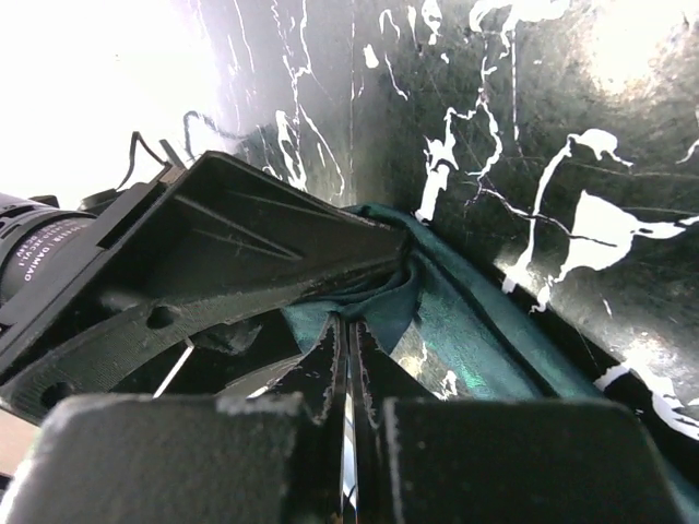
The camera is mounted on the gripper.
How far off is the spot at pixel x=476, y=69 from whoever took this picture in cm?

9.5

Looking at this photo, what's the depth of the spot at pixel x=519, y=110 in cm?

9.1

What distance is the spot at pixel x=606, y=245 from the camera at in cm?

8.8

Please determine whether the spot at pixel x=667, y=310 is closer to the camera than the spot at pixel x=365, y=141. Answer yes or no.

yes

